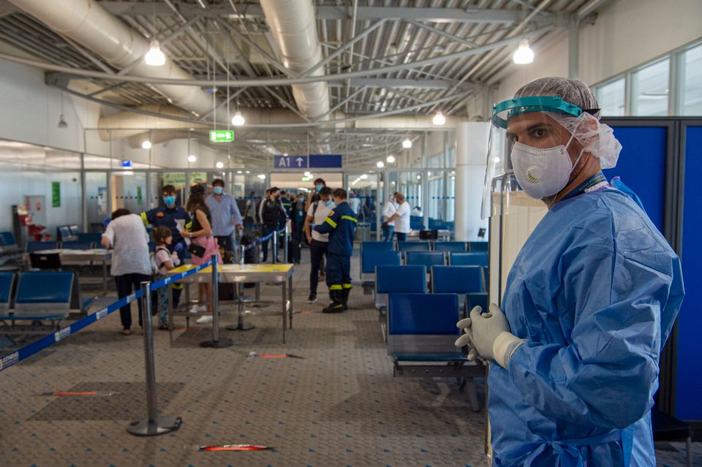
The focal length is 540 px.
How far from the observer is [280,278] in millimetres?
5922

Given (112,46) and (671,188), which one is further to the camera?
(112,46)

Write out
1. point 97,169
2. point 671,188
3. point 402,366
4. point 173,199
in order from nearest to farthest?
point 671,188
point 402,366
point 173,199
point 97,169

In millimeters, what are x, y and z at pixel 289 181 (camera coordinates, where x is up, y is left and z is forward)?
(2006, 2359, 20938)

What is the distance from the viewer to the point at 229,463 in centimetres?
338

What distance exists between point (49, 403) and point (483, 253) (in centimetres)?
509

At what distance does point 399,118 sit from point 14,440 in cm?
1680

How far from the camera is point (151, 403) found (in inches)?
152

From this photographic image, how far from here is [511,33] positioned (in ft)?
34.5

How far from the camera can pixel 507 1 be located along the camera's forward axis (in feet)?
31.1

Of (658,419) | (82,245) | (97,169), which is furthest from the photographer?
(97,169)

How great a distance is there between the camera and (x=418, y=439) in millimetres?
3750

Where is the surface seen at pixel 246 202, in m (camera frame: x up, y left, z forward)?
(0.92, 3.15, 16.28)

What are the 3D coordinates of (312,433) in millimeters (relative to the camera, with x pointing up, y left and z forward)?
(-1416, 272, 3846)

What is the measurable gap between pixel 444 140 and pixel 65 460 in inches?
605

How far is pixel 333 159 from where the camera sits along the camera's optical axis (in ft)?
52.9

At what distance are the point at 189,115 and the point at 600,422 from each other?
17850 millimetres

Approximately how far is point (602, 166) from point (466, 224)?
11.5 m

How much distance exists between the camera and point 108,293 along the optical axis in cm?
950

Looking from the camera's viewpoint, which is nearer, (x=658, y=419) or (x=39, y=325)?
(x=658, y=419)

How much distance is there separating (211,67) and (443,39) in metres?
5.98

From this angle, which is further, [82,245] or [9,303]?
[82,245]

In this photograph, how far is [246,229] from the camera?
14828 mm
